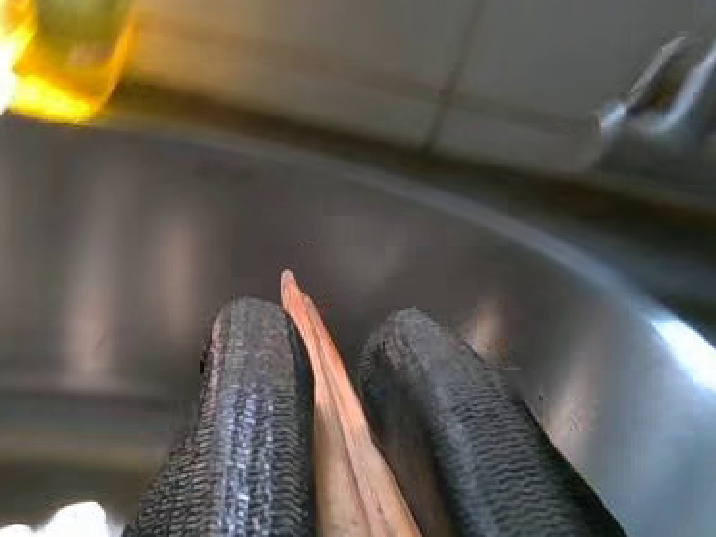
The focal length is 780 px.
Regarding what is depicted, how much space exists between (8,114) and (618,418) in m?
0.325

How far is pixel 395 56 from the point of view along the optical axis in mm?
449

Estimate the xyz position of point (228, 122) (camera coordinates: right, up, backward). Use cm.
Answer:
(-7.2, 8.1, -42.7)

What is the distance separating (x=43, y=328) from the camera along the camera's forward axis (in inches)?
15.96

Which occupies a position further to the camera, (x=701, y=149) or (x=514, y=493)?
(x=701, y=149)

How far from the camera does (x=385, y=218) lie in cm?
42.0

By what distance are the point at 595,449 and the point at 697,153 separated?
0.145m

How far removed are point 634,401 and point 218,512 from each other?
0.348 m

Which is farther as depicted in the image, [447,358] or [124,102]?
[124,102]

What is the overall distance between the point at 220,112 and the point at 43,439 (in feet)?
0.676

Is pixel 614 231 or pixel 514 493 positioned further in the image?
pixel 614 231

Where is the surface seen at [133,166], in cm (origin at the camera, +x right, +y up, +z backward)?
(-11.6, 5.3, -39.5)

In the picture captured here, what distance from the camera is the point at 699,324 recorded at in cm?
38.4

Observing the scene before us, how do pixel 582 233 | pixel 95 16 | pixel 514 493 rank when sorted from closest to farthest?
pixel 514 493
pixel 95 16
pixel 582 233

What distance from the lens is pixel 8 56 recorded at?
365 mm

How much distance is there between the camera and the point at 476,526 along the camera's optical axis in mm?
64

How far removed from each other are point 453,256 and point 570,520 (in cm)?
35.8

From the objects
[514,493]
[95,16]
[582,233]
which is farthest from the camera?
[582,233]

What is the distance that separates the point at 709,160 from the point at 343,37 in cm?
19.6

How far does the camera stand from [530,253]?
41.1 centimetres

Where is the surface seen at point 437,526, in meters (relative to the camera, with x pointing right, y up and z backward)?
(0.007, -0.022, -0.067)

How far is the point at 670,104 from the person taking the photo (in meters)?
0.369

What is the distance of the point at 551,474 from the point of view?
0.224ft
